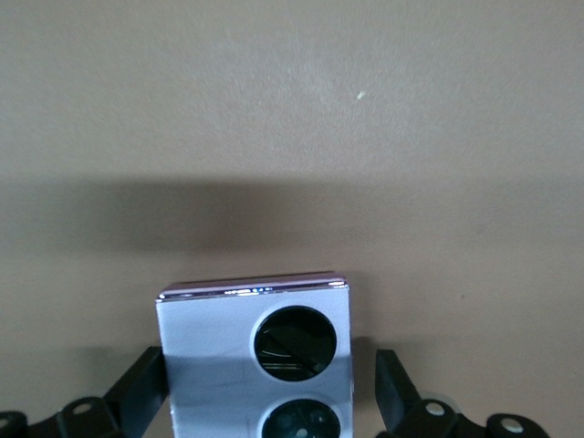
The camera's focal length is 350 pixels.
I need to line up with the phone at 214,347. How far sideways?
For the phone at 214,347: 0.8 inches left.
